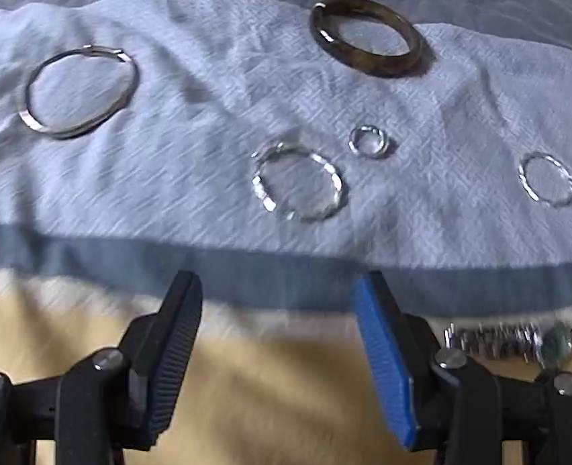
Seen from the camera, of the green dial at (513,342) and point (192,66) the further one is point (192,66).
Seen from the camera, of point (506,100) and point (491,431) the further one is point (506,100).
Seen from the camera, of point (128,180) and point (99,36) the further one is point (99,36).
